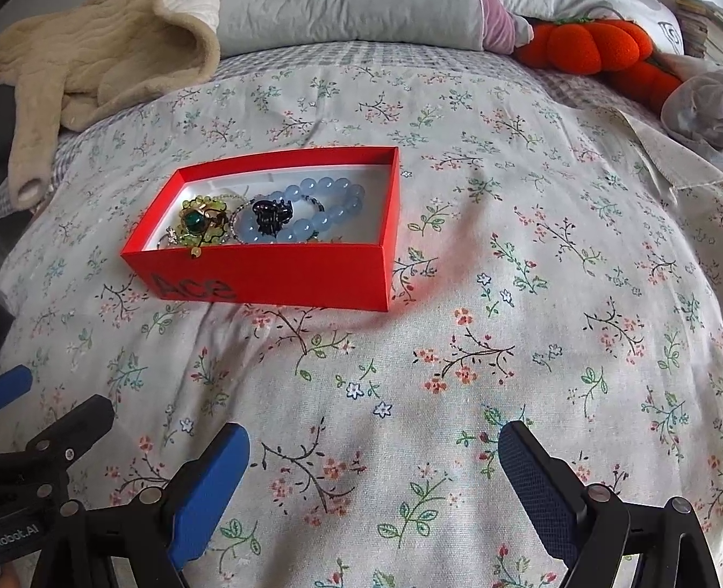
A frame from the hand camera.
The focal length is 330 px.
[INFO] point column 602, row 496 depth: 55 millimeters
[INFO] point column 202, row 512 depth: 67 millimeters
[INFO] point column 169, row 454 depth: 155 millimeters
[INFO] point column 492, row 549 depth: 112 millimeters
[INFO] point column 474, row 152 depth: 319 millimeters
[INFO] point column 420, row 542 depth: 117 millimeters
